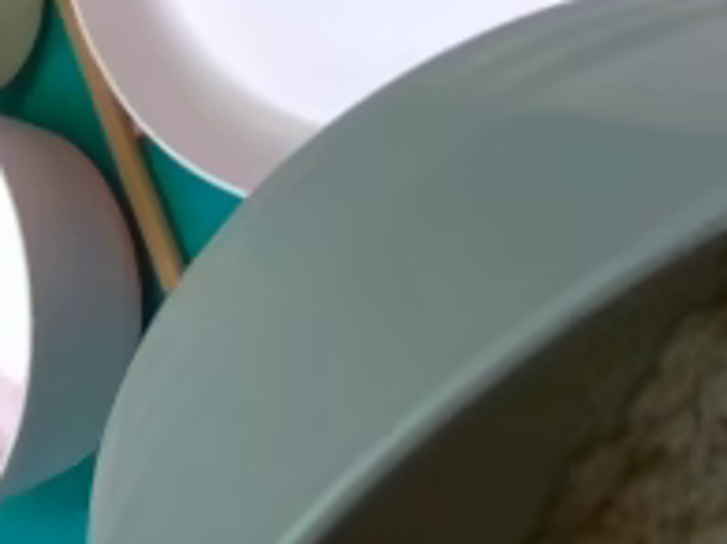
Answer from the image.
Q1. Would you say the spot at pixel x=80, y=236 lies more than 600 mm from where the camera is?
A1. No.

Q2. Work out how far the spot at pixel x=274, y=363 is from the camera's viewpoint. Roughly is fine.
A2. About 84 mm.

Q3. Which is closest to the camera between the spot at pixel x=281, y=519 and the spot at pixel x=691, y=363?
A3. The spot at pixel x=281, y=519.

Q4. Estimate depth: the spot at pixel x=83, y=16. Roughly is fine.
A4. About 292 mm.

